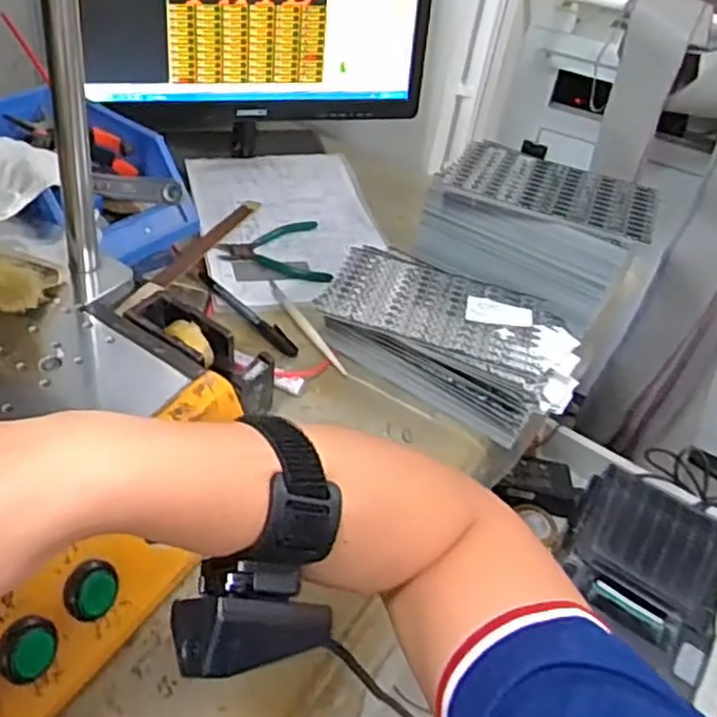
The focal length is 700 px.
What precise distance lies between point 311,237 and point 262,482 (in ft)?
1.79

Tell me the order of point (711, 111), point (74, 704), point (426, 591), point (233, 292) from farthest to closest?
point (711, 111)
point (233, 292)
point (74, 704)
point (426, 591)

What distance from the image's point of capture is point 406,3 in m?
0.82

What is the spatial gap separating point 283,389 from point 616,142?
0.70 meters

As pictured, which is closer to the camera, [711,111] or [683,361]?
[711,111]

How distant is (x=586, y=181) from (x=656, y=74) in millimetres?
379

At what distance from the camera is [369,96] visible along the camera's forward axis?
0.86 metres

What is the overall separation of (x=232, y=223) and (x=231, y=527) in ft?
1.84

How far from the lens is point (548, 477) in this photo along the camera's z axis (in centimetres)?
85.0

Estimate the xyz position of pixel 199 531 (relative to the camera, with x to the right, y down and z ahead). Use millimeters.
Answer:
(-63, 65, 279)

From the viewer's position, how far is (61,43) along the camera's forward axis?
0.44 m

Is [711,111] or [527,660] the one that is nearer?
[527,660]

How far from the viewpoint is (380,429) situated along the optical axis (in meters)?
0.61

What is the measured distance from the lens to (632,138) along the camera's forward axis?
3.365 ft

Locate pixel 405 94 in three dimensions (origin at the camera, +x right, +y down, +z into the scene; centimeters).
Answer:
(6.0, -34.2, 87.9)

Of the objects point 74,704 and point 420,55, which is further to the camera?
point 420,55

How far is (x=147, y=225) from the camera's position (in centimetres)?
69.9

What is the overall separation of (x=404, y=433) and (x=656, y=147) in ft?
3.28

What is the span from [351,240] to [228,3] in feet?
1.03

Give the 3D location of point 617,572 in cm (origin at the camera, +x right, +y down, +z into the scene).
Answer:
(22.5, 18.3, 69.6)

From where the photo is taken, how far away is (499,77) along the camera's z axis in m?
1.11

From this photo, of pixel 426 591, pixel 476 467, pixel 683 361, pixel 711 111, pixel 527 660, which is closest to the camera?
pixel 527 660

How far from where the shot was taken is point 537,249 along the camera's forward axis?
68.5 centimetres
